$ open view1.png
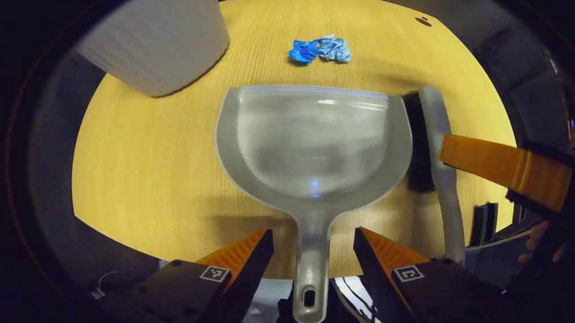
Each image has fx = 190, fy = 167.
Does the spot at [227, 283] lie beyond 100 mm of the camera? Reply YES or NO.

NO

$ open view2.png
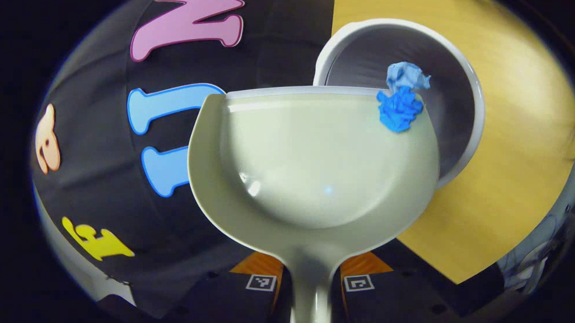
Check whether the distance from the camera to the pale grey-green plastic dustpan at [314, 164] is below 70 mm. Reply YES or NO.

NO

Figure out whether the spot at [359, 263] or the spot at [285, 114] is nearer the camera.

The spot at [359, 263]

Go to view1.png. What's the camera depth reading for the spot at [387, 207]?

180 mm

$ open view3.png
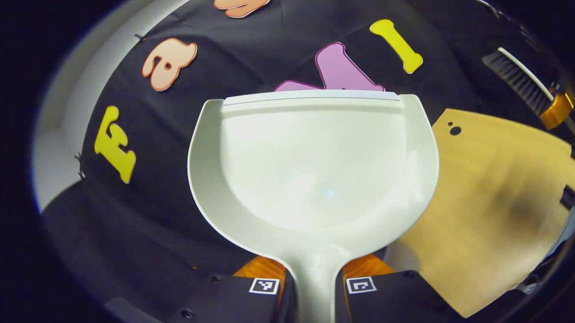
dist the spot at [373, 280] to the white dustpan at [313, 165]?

97 mm

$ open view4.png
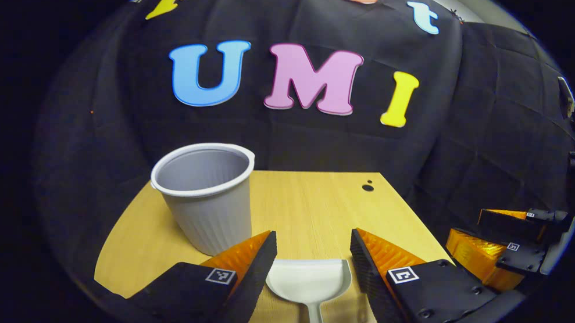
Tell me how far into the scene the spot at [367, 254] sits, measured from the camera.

95 mm

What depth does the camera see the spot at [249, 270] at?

89 mm

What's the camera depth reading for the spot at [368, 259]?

89 mm

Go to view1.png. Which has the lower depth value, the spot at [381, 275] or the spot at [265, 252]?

The spot at [381, 275]

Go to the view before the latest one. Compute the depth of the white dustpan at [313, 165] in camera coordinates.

137 mm

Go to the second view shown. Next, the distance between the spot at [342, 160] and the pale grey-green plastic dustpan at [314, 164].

22 mm

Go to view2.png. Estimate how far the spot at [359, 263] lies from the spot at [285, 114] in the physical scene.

133 mm

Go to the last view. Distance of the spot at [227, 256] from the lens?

105 mm

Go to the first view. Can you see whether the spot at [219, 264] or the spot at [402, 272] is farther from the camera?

The spot at [219, 264]

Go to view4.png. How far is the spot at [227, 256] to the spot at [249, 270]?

24 mm

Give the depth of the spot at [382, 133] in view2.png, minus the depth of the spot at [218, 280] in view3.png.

66 mm

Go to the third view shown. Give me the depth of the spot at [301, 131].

142 mm

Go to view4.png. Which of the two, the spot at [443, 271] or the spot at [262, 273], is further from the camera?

The spot at [262, 273]

